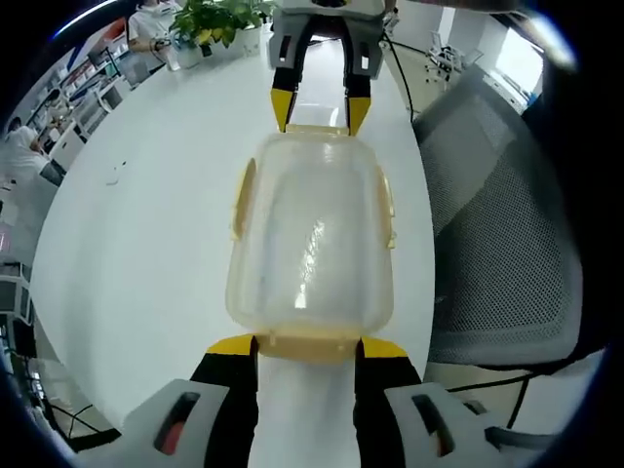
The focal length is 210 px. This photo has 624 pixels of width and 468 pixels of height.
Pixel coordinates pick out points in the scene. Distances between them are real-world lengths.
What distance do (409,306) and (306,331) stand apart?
0.143m

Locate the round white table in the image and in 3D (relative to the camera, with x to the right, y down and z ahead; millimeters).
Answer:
(146, 224), at (-243, -25, 239)

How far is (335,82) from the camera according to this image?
1.228 ft

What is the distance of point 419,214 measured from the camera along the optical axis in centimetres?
24.1

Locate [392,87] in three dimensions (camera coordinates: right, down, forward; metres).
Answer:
(0.212, -0.390, 0.383)

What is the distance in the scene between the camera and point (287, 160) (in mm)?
171

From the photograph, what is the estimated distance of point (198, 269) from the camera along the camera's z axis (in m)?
0.215

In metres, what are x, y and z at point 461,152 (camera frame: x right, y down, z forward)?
(0.260, -0.151, 0.256)

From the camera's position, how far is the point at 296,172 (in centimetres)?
17.0

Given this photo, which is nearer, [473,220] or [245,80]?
[473,220]

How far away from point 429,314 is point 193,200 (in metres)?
0.333

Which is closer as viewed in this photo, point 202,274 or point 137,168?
point 202,274

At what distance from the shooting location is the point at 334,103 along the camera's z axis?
1.091 feet

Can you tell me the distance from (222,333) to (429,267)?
24.5 cm

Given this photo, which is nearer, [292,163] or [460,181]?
[292,163]

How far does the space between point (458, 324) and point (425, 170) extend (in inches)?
11.27

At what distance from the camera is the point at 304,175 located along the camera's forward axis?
0.170m

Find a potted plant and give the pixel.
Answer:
(219,15)

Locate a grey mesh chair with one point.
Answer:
(497, 244)

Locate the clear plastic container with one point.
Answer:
[310, 234]

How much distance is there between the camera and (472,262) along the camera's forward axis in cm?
20.9
